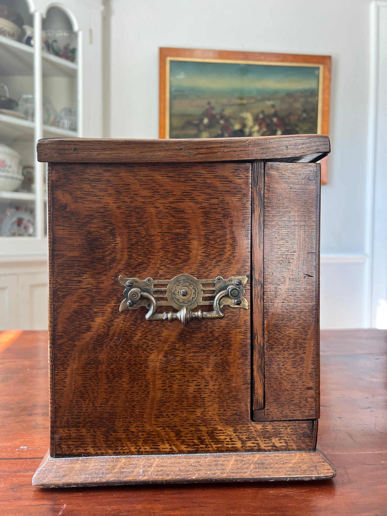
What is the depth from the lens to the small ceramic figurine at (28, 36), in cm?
205.5
